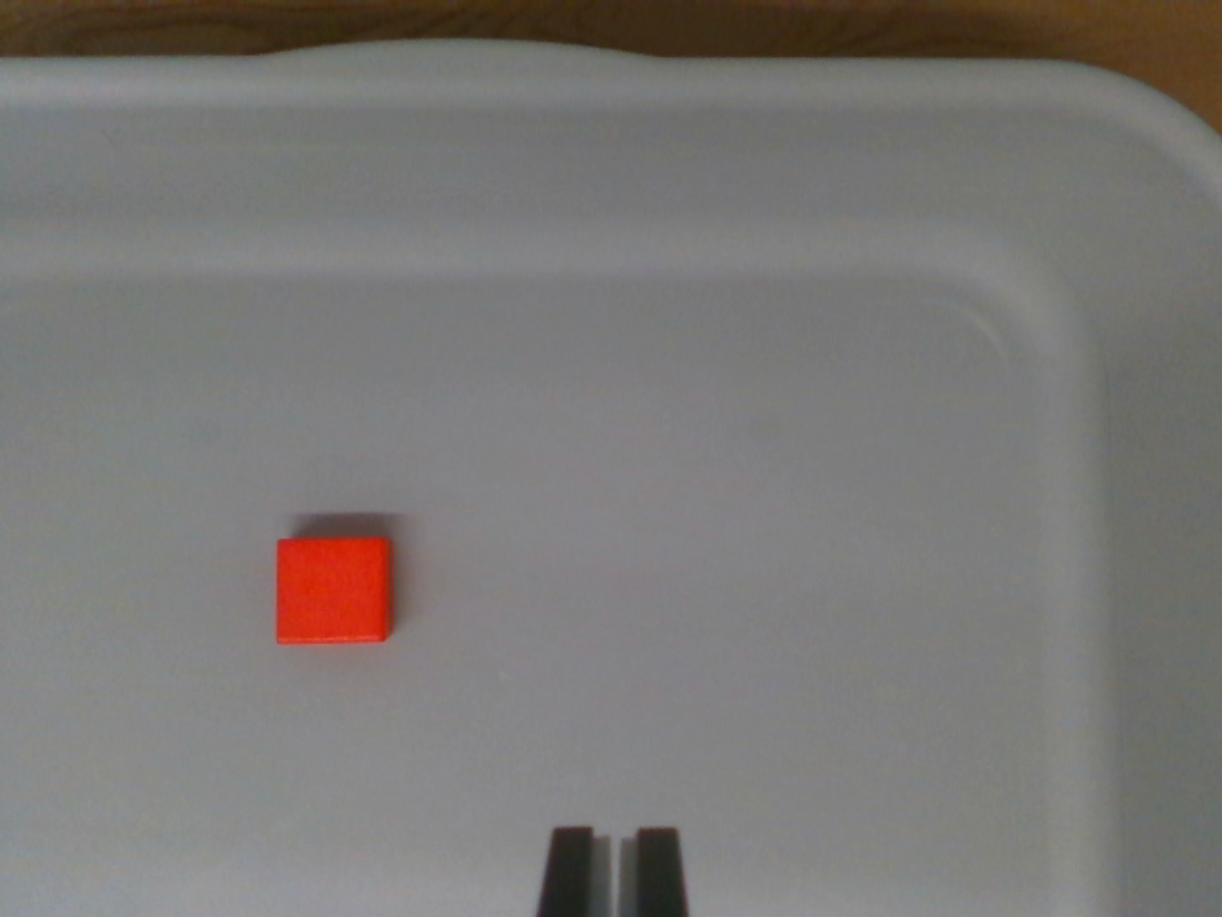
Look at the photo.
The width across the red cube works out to 46 millimeters.
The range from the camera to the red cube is 487 millimeters.
